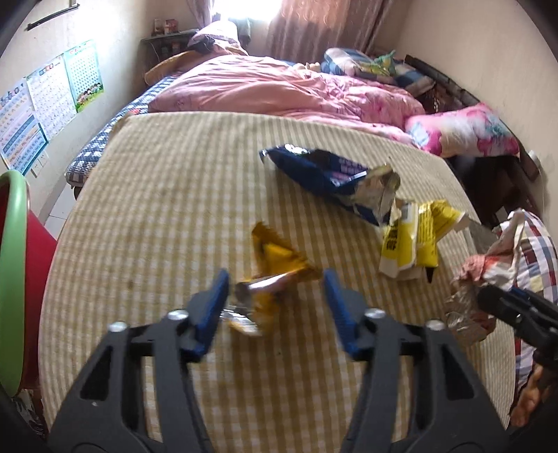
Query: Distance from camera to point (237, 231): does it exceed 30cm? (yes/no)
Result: No
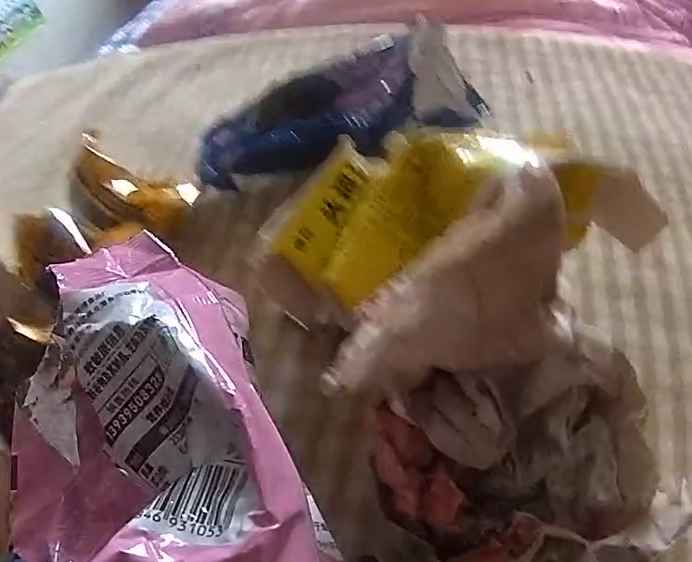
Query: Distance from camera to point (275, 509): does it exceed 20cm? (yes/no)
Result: No
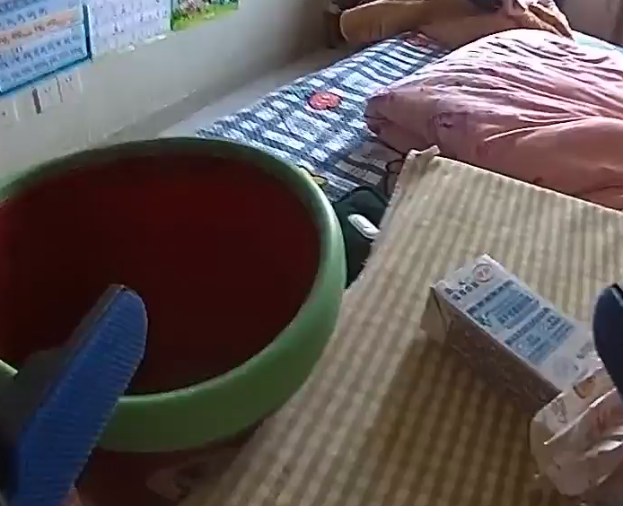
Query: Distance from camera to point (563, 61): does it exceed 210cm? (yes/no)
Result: No
